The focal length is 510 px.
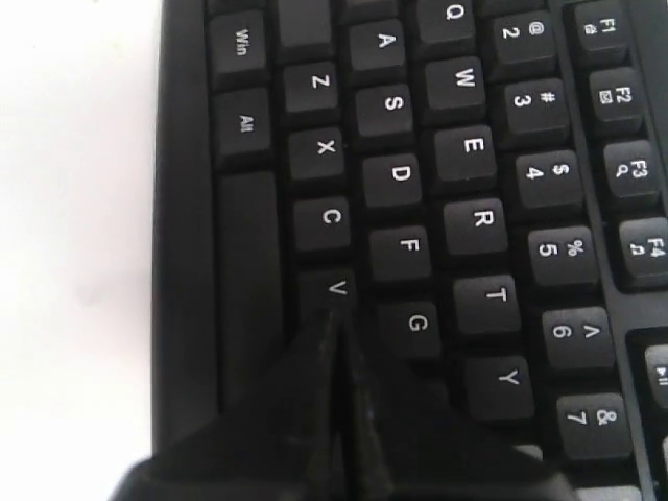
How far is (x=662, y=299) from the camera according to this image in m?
0.12

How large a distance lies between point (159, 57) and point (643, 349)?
0.15 meters

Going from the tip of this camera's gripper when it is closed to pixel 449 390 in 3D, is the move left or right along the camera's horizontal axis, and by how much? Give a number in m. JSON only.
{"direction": "right", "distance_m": 0.026}

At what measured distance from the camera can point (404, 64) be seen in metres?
0.14

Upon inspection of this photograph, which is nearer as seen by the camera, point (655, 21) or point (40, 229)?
point (655, 21)

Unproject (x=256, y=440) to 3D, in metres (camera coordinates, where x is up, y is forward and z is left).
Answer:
(-0.025, 0.063, 0.009)

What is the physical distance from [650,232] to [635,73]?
0.134 feet

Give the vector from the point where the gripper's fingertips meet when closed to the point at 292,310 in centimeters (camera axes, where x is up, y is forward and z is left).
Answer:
(1.3, 1.2, 1.2)

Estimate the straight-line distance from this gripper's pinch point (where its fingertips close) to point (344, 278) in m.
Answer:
0.02

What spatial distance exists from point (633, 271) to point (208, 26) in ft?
0.43

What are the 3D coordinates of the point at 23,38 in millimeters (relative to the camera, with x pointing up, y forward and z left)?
(66, 179, 107)

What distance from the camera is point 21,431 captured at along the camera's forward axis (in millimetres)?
153

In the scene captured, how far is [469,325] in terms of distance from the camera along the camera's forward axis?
12.4 centimetres

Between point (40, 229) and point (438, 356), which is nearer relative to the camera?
point (438, 356)

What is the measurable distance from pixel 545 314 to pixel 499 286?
1.2cm

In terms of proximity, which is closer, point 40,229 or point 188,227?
point 188,227

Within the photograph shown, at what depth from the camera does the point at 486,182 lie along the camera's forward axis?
0.13 metres

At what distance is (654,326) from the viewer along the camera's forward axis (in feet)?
0.40

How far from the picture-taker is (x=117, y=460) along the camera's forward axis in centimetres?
14.8

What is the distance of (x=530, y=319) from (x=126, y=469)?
0.12m

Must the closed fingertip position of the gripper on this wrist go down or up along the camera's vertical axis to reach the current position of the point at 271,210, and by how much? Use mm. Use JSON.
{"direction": "up", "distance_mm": 39}

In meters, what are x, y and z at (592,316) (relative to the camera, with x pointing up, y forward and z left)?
(-0.020, 0.121, -0.060)

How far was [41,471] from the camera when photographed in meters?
0.15

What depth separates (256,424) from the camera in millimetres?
68

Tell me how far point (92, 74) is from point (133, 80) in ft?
0.05
